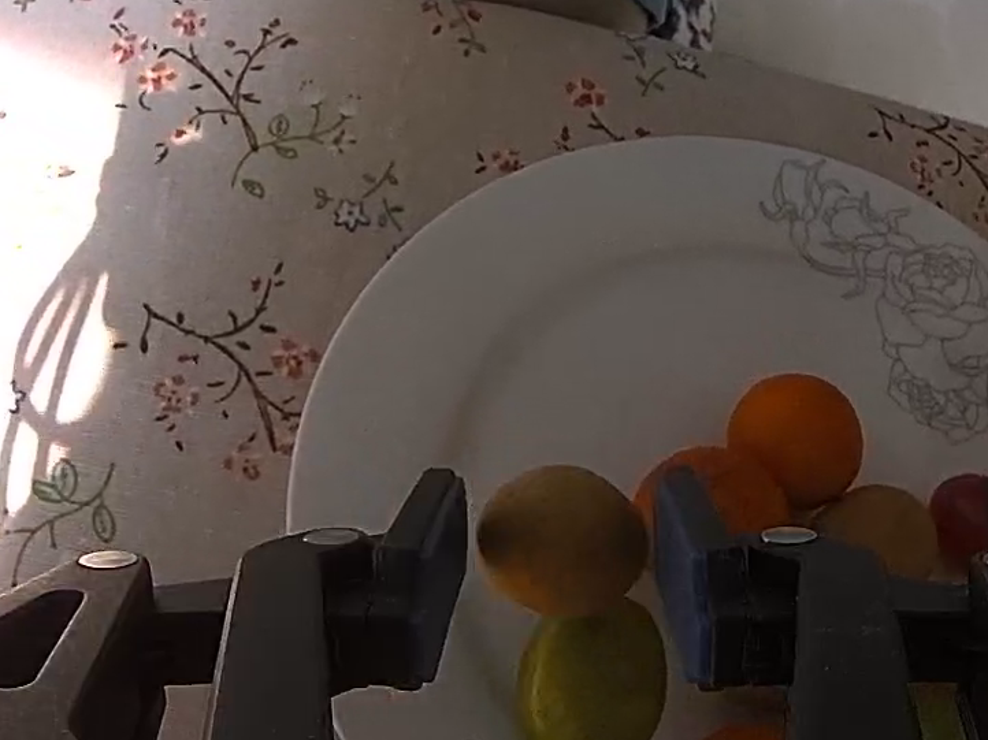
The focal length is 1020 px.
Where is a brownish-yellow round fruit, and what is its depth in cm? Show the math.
Pixel: (560, 540)
Edge pixels: (520, 603), (603, 479)
Apparent size = √((603 - 520)² + (603 - 479)²) = 149 px
Actual size ≈ 2.1 cm
Distance = focal length × actual size / apparent size = 1020 × 2.1 / 149 = 14.4 cm
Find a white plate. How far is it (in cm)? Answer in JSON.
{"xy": [590, 312], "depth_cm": 24.3}
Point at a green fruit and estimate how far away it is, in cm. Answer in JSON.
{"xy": [590, 676], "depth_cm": 17.2}
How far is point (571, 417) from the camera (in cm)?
22.7
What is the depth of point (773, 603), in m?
0.10
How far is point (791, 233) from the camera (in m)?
0.26
